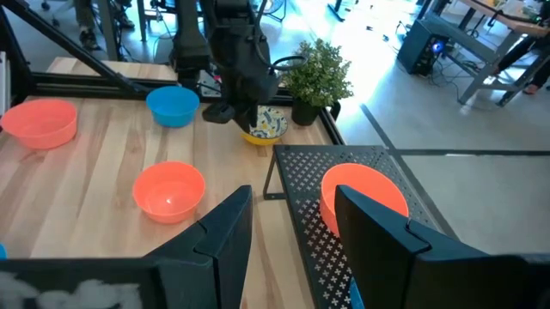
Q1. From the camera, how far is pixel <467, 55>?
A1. I'd estimate 365.3 centimetres.

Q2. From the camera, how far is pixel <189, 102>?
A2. I'd estimate 68.9 centimetres.

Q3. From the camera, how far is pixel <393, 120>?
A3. I'd estimate 261.9 centimetres.

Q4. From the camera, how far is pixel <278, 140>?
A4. I'd estimate 69.8 centimetres.

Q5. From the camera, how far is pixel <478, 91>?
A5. I'd estimate 346.0 centimetres.

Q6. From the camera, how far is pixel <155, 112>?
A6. I'd estimate 62.3 centimetres.

